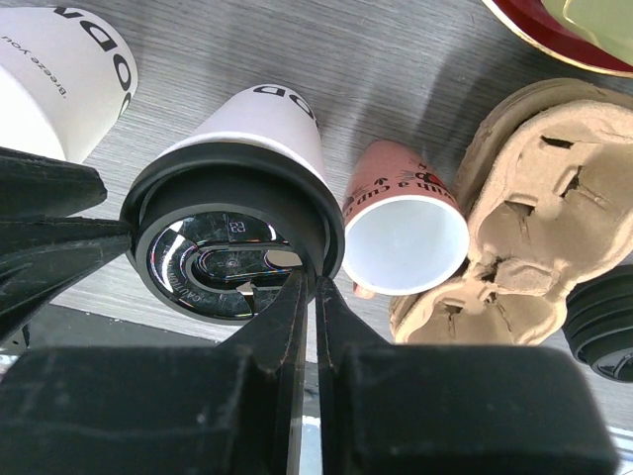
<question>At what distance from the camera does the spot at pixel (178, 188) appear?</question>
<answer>13 centimeters.</answer>
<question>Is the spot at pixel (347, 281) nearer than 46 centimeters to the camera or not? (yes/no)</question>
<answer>Yes.</answer>
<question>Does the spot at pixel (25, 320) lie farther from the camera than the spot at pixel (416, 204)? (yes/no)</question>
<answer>No.</answer>
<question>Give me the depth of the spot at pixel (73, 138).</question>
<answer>16 centimeters.</answer>
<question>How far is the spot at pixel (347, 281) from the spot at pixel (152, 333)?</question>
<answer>22 centimeters.</answer>
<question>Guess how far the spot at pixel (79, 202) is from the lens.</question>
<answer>14 centimeters.</answer>
